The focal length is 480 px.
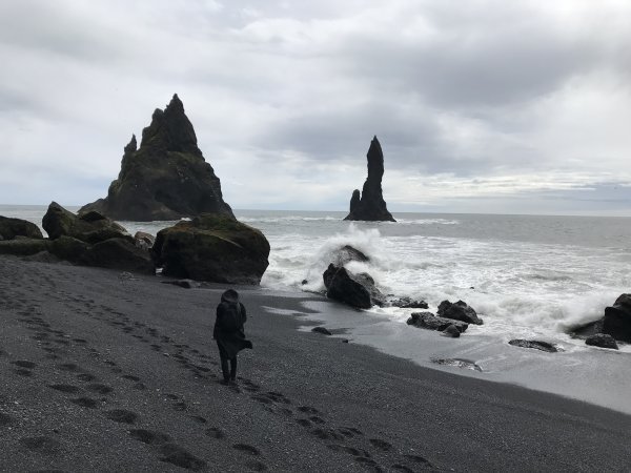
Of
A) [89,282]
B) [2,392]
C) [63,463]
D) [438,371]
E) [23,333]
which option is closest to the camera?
[63,463]

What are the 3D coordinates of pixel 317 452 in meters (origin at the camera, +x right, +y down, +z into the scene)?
(0.02, 2.09, 4.59)

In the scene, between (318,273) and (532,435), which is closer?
(532,435)

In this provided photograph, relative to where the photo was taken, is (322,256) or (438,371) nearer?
(438,371)

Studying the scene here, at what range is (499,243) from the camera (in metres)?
42.5

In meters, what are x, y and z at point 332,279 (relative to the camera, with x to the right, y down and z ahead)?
(0.62, 1.53, 17.09)

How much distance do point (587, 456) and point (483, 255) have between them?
25.6 meters

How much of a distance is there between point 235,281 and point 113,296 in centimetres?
696

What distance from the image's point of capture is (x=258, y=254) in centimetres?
1959

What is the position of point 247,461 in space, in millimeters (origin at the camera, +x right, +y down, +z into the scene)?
(-590, 1963, 4141)

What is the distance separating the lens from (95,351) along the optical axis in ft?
21.2

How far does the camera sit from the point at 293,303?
51.0ft

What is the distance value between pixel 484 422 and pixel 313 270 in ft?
50.9

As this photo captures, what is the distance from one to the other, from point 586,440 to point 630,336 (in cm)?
706

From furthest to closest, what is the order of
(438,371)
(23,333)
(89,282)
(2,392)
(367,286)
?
1. (367,286)
2. (89,282)
3. (438,371)
4. (23,333)
5. (2,392)

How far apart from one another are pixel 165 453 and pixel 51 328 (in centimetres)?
444

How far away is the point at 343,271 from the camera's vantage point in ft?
52.8

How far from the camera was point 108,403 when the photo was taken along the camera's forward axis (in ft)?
15.5

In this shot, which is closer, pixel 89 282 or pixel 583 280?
pixel 89 282

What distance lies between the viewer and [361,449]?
15.8ft

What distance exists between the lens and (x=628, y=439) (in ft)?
19.7

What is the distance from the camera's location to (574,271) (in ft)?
73.0

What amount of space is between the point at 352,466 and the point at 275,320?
26.6 ft
